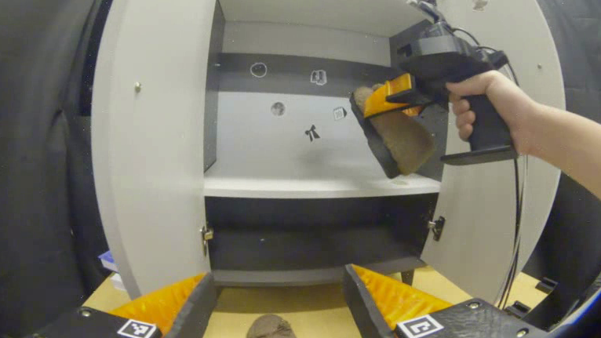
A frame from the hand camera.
> So how much further back is pixel (376, 221) than pixel (124, 173), then (millimetres)?
Just about 587 mm.
> Give the depth of pixel (326, 126) relative to the camera. [millimetres]
Its depth is about 684 mm.
> what depth is pixel (248, 81) at
[millimetres]
It's roughly 610 mm from the lens.
> Which is farther from the spot the photo was taken from, pixel (247, 16) or pixel (351, 156)?
It's pixel (351, 156).
> I'd like the distance from the camera to pixel (287, 47). [millimetres]
I'd estimate 604 mm.
